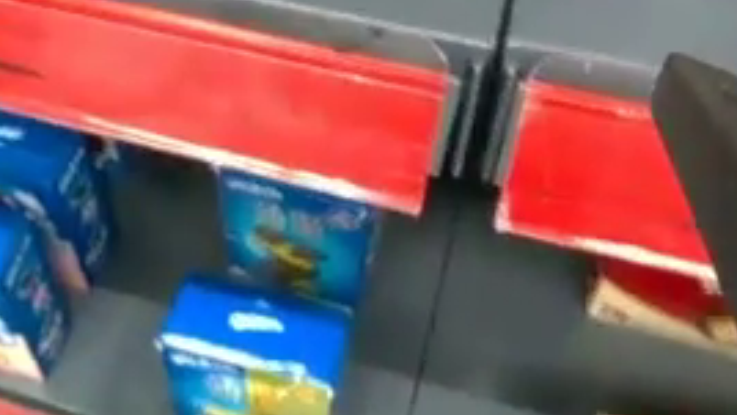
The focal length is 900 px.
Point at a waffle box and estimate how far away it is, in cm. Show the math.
Position in the image: (251, 342)
Opposite edges: (161, 349), (335, 391)
Size in pixels = √((335 - 161)² + (391 - 349)²) = 179 px
Actual size ≈ 9.0 cm
Depth = focal length × actual size / size in pixels = 900 × 9.0 / 179 = 45.3 cm
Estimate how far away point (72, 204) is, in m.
0.535
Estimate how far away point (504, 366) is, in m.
0.560
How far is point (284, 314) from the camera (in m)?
0.464
